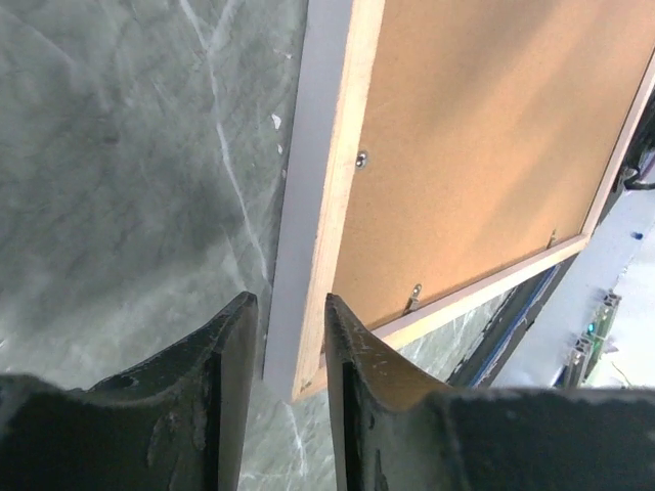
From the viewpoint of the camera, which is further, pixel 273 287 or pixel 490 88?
pixel 490 88

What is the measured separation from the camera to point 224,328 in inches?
4.20

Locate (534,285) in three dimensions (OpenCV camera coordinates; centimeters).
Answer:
(22.4, 4.4, 48.5)

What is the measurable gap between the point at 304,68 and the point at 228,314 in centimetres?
9.1

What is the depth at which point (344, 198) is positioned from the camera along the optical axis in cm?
17.1

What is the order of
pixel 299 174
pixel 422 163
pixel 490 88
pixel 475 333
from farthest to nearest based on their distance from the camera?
pixel 475 333
pixel 490 88
pixel 422 163
pixel 299 174

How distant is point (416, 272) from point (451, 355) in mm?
166

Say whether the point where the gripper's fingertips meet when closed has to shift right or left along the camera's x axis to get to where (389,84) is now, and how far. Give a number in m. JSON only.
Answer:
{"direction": "right", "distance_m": 0.038}

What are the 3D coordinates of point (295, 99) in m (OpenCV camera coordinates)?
(-0.012, -0.053, 0.161)

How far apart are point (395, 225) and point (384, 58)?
81 mm

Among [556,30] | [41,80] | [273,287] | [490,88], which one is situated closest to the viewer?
[41,80]

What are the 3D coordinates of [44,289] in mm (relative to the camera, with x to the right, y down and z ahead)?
(-81, 13, 122)

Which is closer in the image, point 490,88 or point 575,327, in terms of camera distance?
point 490,88

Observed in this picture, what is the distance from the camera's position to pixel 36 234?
11.5cm

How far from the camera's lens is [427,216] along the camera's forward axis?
0.240m

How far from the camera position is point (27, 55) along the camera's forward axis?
9.9cm

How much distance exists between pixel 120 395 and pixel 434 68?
0.600ft

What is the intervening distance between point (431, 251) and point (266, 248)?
0.117 metres

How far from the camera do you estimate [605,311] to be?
0.923 meters

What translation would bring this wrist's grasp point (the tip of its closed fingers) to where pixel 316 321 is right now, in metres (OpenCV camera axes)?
(0.008, 0.014, 0.040)

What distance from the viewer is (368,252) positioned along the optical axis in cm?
21.4

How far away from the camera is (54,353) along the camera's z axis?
0.430 ft

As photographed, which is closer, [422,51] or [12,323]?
[12,323]

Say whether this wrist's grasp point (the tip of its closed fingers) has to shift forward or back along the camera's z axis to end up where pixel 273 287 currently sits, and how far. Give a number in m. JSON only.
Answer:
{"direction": "forward", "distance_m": 0.042}

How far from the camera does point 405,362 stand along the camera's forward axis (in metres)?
0.089

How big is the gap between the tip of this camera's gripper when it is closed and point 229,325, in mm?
41

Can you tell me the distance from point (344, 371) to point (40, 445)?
60mm
